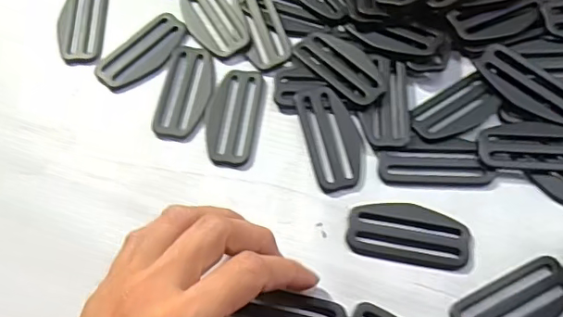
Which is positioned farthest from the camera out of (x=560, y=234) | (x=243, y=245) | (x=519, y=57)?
(x=519, y=57)

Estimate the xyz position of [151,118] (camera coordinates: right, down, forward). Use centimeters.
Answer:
(-7.3, -2.3, 29.8)

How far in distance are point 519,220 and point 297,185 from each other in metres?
0.112

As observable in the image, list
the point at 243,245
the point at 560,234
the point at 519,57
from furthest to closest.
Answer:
the point at 519,57
the point at 560,234
the point at 243,245

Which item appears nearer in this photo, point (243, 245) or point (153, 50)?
point (243, 245)

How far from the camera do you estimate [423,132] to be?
285 mm

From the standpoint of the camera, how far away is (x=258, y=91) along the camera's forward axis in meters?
0.304

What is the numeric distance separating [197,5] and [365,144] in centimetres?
14.0

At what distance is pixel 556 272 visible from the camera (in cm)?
25.2

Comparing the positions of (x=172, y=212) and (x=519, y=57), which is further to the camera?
(x=519, y=57)

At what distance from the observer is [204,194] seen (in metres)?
0.277

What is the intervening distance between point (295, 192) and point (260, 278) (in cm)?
7.0

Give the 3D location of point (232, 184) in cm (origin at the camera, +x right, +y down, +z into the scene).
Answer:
(-2.6, 1.4, 27.8)

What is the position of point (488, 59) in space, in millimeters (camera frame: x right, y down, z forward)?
(115, -55, 295)

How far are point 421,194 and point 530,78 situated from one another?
9.2cm

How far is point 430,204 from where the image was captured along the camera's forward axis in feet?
0.888

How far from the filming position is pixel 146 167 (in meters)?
0.286

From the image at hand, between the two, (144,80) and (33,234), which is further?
(144,80)

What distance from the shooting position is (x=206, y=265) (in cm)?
21.8

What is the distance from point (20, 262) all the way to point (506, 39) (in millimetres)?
285

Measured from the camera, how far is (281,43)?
12.32 inches

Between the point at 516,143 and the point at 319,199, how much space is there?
0.363 feet

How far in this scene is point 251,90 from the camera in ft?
0.997
